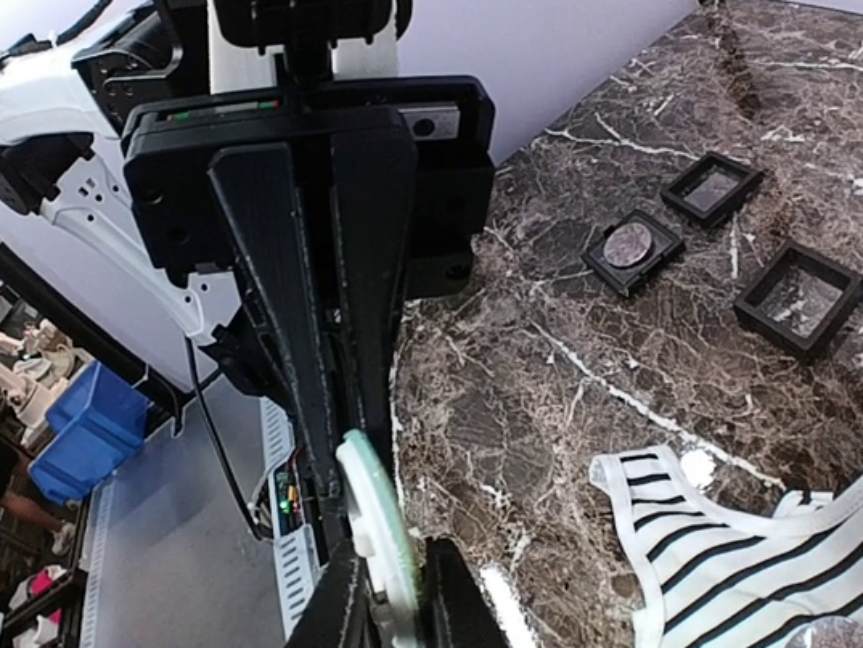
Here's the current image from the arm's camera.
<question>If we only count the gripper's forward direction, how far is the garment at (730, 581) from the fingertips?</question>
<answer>46 mm.</answer>
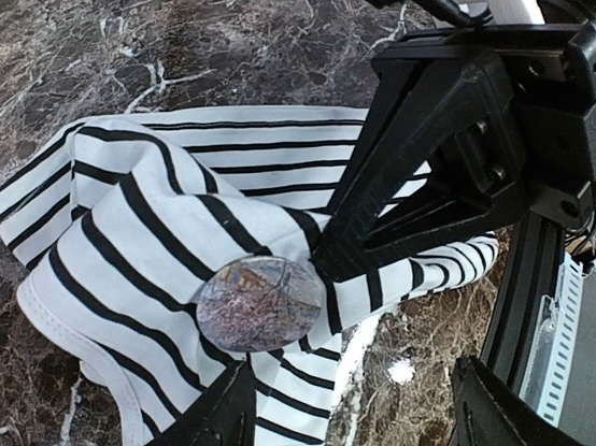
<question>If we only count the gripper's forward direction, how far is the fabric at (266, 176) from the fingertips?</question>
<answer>176 mm.</answer>
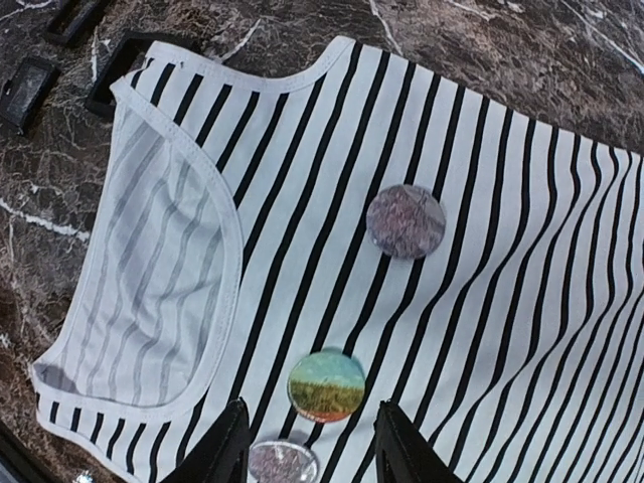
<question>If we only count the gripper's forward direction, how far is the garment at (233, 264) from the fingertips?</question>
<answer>108 mm.</answer>
